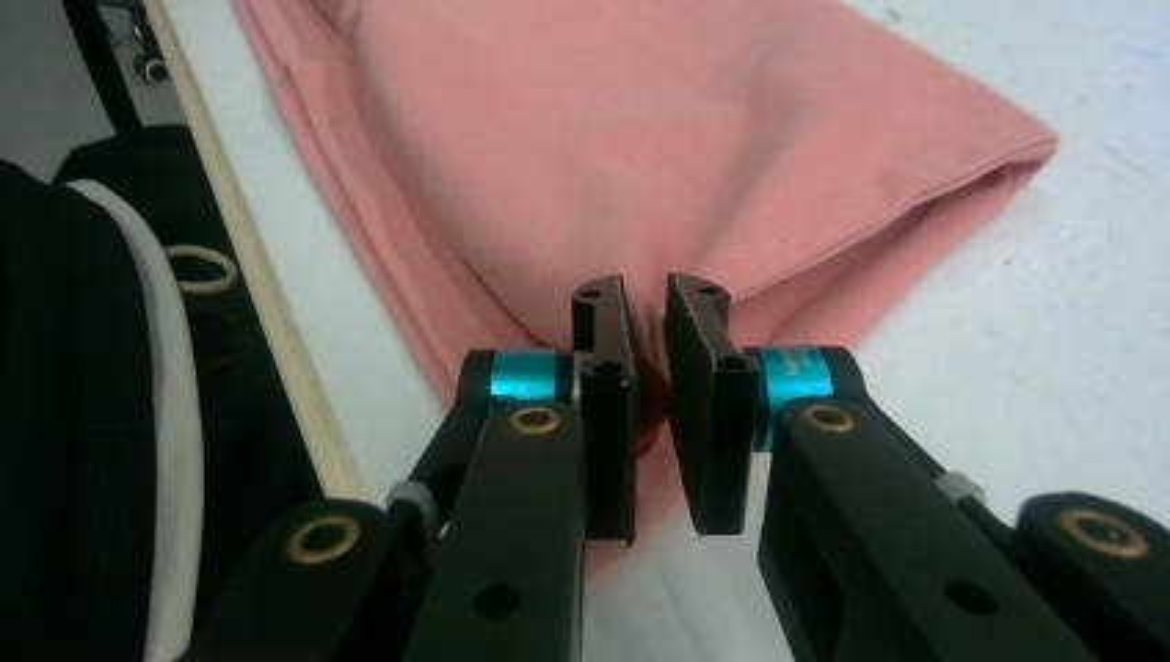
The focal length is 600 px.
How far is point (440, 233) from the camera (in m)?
0.16
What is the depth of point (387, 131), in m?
0.17
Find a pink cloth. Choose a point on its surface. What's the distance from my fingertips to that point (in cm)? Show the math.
Where the fingertips would meet: at (631, 365), depth: about 11.2 cm
Pink cloth: at (622, 136), depth: about 17.1 cm
Ahead = object depth - fingertip depth = 17.1 - 11.2 = 5.9 cm
Right of the fingertips: about 0.2 cm
Down from the fingertips: about -6.2 cm
Distance = sqrt(ahead^2 + right^2 + down^2) = sqrt(5.9^2 + 0.2^2 + (-6.2)^2) = 8.6 cm
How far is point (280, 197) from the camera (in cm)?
17.1
